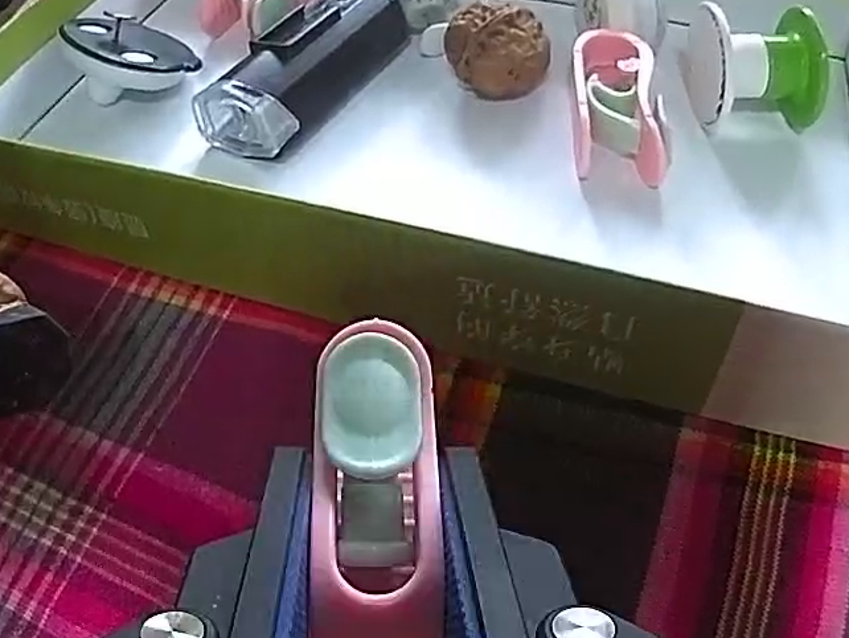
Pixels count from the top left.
Q: If this photo were rotated 180 degrees, which side of the walnut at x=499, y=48 would the glossy pink plastic clip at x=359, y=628 be on: right or left?
A: Right
Q: After turning the printed photo 180 degrees, which side of the walnut is the glossy pink plastic clip on, right or left?
A: Right
Q: First claim: the glossy pink plastic clip is closer to the camera than the walnut. Second claim: the walnut is closer to the camera than the glossy pink plastic clip. Which should be rejected, the first claim or the second claim?
A: The second claim
Q: Would it be accurate to say the walnut is farther from the camera than the glossy pink plastic clip?
A: Yes
